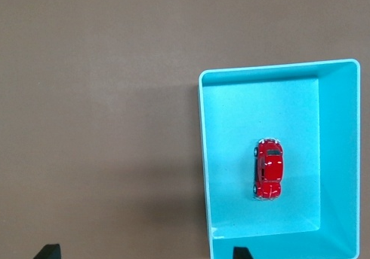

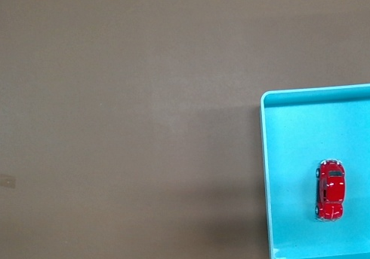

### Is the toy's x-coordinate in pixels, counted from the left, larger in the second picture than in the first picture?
Yes.

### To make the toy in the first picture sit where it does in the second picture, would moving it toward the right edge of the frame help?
Yes.

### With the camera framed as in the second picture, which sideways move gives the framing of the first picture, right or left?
Right.

